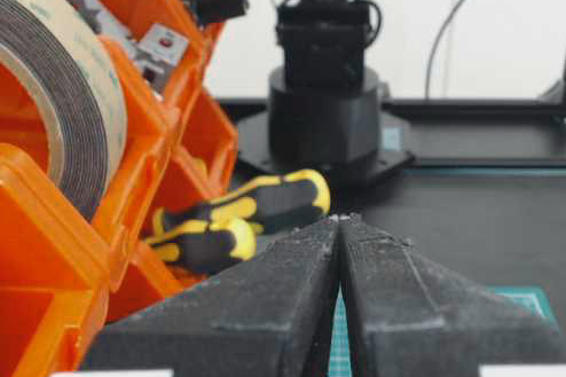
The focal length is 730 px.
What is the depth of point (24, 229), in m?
0.205
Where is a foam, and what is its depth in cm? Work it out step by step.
Pixel: (63, 93)
Opposite edges: (28, 94), (109, 59)
Span in pixels = sqrt((109 - 28)**2 + (94 - 59)**2) = 88 px
Physical span ~ 3.1 cm
Distance = focal length * physical span / span in pixels = 730 * 3.1 / 88 = 25.7 cm
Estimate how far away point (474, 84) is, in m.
2.087
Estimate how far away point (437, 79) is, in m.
2.052
